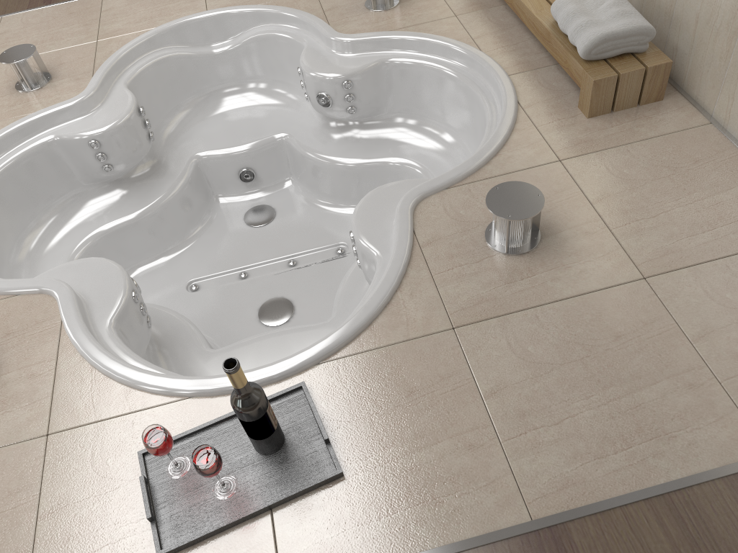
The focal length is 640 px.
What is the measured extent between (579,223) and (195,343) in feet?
4.19

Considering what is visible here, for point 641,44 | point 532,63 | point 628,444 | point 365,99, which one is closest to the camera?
point 628,444

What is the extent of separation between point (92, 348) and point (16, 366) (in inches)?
8.3

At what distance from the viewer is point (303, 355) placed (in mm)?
1545

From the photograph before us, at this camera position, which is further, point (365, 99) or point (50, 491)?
point (365, 99)

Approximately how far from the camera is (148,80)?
2.79 metres

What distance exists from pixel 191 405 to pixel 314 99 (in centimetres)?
155

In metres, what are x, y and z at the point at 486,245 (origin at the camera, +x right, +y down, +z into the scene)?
(0.32, -0.08, 1.74)

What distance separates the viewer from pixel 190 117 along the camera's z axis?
3000 millimetres

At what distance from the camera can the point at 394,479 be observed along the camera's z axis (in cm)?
133

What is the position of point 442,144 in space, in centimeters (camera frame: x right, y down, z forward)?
(30, -55, 265)

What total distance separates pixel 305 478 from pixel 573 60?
60.6 inches

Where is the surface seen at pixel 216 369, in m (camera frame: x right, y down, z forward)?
(-0.49, 0.30, 2.06)

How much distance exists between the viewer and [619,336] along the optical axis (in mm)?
1497

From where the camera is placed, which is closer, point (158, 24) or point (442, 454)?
point (442, 454)

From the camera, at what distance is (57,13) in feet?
10.1

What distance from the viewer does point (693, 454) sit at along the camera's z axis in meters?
1.29

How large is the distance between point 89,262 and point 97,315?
0.76ft

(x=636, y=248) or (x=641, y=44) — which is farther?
(x=641, y=44)

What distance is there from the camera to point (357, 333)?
1586 millimetres

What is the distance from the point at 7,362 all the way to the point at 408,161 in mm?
1636

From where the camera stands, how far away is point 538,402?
1409 mm

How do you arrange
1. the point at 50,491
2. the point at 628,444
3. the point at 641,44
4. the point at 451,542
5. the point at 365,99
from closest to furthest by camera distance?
the point at 451,542 < the point at 628,444 < the point at 50,491 < the point at 641,44 < the point at 365,99
